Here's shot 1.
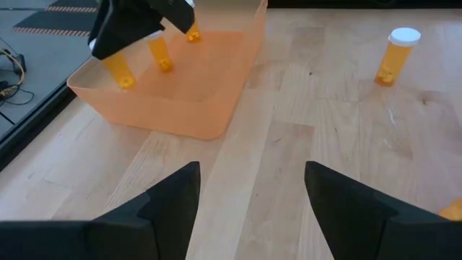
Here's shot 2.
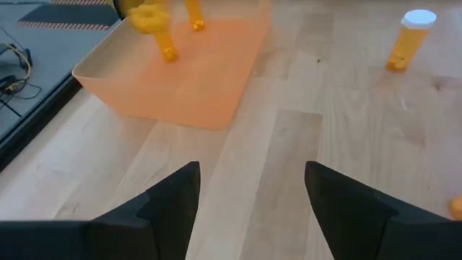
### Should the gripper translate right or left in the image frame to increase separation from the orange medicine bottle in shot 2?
Left

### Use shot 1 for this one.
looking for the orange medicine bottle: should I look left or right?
Right

